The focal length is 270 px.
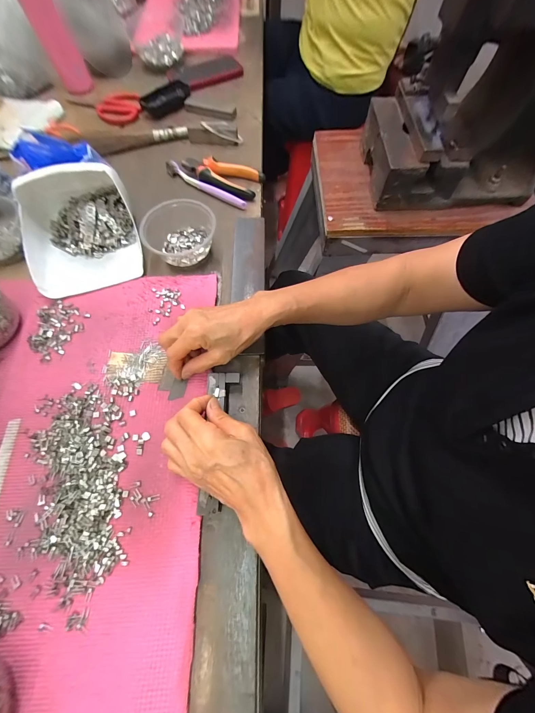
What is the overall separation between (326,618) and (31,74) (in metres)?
1.091

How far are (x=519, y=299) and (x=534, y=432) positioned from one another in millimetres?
114

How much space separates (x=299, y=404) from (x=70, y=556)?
2.699 ft

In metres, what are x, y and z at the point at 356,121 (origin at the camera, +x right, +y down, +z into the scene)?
(0.311, -0.827, 0.958)

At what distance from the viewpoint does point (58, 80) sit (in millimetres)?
617

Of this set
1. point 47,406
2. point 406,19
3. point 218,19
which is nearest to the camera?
point 47,406

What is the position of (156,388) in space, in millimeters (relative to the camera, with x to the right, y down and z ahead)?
(-141, 40, 344)

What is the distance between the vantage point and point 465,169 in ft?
1.476

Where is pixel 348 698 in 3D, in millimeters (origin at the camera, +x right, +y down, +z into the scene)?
(60, 254, 203)

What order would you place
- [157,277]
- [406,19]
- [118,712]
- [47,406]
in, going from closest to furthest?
[118,712] → [47,406] → [157,277] → [406,19]

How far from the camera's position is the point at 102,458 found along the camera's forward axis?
307mm

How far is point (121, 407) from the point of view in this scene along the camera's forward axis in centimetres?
33.2

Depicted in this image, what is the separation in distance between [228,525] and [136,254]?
1.282 ft

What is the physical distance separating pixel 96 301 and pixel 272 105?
957mm

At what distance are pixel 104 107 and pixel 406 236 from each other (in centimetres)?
67.5

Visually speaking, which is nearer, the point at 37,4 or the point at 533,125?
the point at 533,125

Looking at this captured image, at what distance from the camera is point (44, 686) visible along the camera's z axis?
0.783 ft

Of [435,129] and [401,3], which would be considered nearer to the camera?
[435,129]

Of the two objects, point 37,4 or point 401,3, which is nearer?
point 37,4

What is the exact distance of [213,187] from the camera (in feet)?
1.538

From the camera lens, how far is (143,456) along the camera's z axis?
12.25 inches

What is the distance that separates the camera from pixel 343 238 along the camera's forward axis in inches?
20.35

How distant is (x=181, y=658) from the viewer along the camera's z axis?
24.7 centimetres
